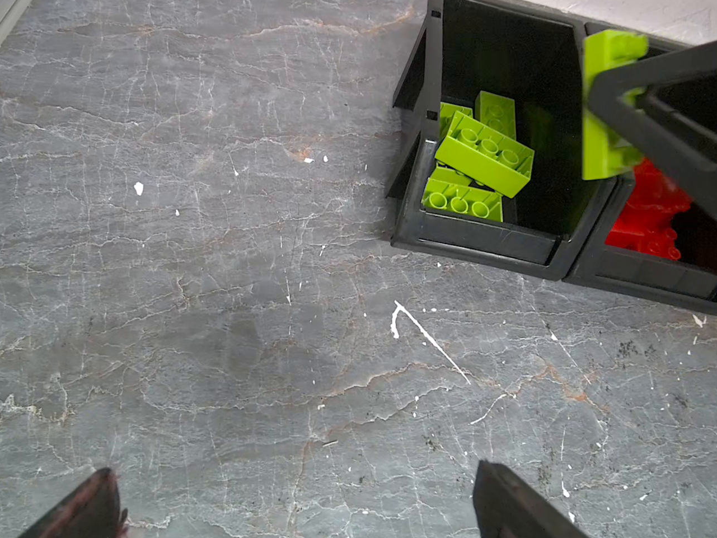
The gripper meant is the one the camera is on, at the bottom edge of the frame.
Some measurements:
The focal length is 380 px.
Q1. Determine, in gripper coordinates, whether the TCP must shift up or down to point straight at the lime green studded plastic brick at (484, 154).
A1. The gripper should go up.

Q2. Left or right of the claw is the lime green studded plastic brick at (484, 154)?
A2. Right, no doubt.

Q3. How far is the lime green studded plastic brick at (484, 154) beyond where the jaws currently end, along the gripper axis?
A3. 21.1 centimeters more.

